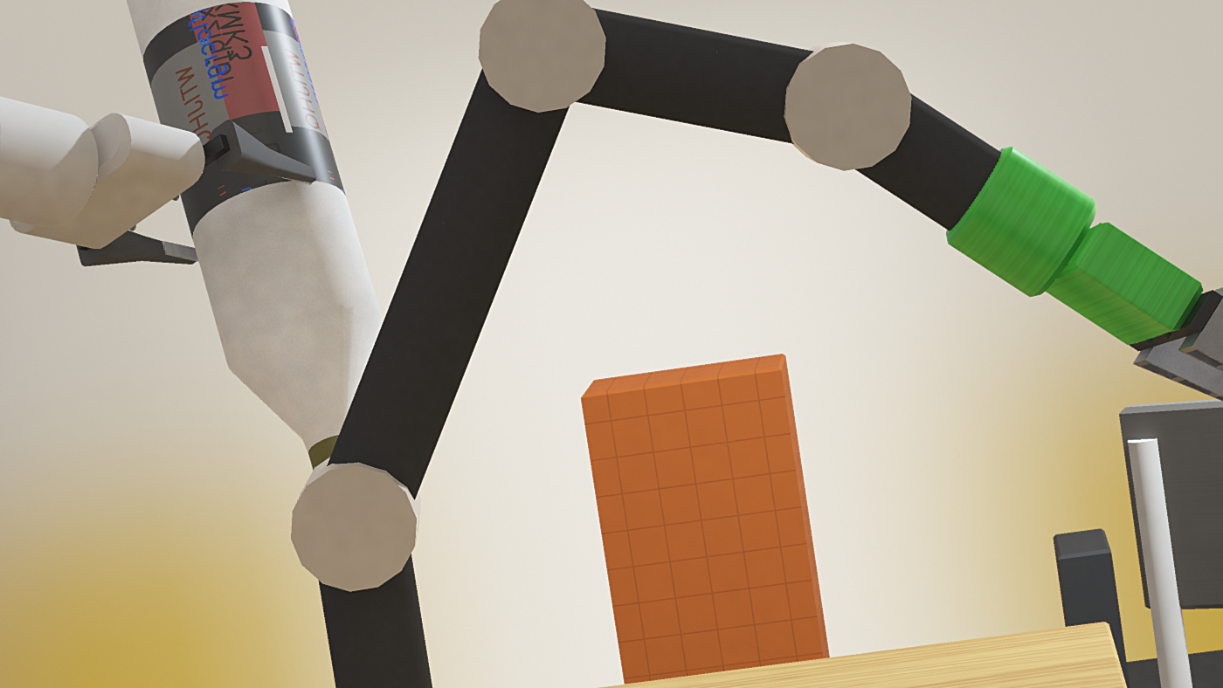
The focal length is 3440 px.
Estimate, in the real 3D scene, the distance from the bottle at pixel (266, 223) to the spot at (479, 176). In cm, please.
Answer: ~39 cm.
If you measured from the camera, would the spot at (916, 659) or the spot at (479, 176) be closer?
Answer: The spot at (479, 176).
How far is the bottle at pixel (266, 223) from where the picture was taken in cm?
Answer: ~185 cm.
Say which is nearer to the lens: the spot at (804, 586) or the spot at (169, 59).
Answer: The spot at (169, 59).
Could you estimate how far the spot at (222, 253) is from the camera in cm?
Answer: ~186 cm.
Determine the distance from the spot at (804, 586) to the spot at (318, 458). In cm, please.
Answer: ~284 cm.
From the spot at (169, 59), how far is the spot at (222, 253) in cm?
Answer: ~12 cm.
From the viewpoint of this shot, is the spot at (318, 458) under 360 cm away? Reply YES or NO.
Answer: YES.
